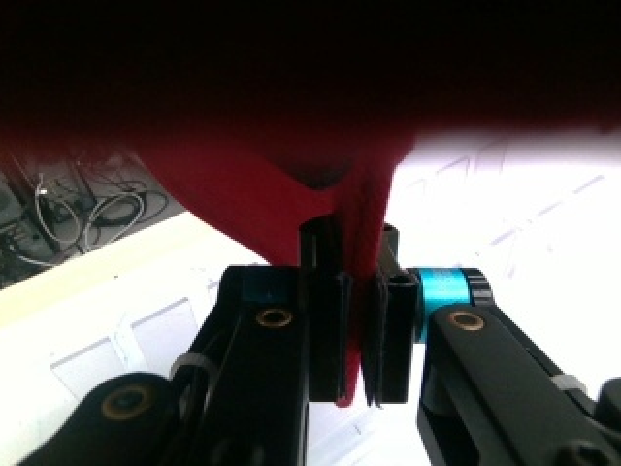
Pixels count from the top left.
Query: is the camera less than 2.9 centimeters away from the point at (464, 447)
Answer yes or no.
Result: No.
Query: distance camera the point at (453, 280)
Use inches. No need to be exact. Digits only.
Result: 3
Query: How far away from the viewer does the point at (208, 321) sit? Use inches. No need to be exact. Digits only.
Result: 3
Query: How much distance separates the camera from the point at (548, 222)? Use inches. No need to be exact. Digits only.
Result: 9
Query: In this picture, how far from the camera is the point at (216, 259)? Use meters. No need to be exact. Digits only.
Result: 0.34
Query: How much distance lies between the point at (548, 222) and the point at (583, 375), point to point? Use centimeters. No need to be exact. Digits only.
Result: 8
